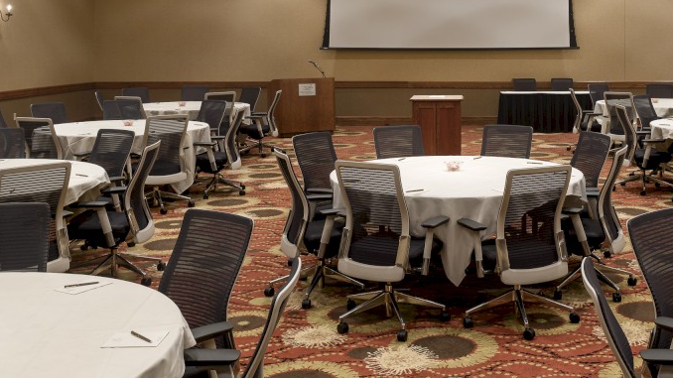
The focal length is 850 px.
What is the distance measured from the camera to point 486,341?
15.6ft

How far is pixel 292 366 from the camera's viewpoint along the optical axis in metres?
4.50

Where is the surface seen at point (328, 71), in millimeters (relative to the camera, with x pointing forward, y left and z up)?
(16744, 157, 2303)

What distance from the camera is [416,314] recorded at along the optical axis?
17.4ft

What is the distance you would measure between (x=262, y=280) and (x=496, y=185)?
1.94m

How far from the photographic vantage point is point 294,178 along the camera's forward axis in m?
5.45

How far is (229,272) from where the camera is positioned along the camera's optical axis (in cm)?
333

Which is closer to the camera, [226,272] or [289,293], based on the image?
[289,293]

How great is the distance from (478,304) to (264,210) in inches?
148

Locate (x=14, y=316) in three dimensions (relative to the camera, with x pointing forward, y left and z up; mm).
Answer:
(2882, 1028, -409)

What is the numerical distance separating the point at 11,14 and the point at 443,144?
294 inches

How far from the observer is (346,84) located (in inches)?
659

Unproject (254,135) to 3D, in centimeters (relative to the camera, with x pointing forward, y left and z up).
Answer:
(1232, 116, 77)

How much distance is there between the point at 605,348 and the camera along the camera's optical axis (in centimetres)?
455

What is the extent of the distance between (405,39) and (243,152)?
483 cm

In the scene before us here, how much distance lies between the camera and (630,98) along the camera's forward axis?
1108cm

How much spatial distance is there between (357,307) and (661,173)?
5.76m

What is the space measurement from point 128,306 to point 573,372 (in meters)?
2.35

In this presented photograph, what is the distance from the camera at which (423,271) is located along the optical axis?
16.0 feet

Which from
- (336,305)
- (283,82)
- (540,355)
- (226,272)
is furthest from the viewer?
(283,82)

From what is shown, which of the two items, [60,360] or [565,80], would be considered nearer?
[60,360]

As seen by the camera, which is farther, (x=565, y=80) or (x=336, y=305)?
(x=565, y=80)

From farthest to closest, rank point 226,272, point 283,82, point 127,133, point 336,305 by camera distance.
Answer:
point 283,82 → point 127,133 → point 336,305 → point 226,272
